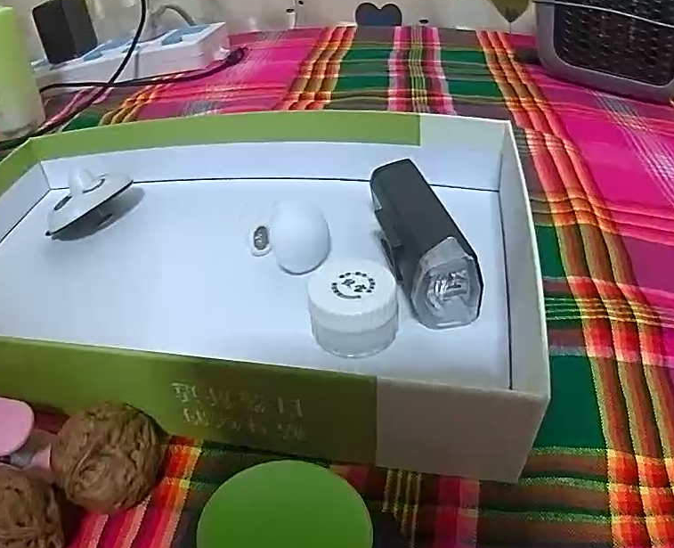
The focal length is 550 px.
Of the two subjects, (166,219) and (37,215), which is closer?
(166,219)

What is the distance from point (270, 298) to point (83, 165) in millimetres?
148

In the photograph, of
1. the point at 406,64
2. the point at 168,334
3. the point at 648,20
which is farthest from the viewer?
the point at 406,64

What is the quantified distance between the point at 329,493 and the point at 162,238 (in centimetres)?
15.4

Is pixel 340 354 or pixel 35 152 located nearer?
pixel 340 354

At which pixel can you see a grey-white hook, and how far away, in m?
(85, 205), 0.219 m

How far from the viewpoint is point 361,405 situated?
0.393 ft

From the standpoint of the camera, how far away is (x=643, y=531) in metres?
0.112

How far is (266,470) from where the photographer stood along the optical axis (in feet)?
0.343

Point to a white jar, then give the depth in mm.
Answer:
[353, 311], 153 mm

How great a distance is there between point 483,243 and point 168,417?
0.131 m

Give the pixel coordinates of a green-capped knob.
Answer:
(285, 543)

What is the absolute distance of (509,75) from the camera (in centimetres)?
37.6

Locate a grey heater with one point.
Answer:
(615, 7)

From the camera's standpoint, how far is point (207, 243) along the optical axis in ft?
0.713

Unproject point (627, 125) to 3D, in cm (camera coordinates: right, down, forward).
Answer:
(18.5, -10.4, 31.0)

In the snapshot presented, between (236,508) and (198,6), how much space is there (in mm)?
571

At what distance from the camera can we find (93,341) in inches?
7.01

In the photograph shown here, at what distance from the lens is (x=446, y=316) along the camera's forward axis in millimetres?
167

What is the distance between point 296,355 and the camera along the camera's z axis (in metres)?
0.166

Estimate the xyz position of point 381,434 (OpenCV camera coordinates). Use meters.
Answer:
(0.011, 0.037, 0.125)

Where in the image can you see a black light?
(425, 239)

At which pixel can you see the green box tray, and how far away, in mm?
(111, 381), 133 mm
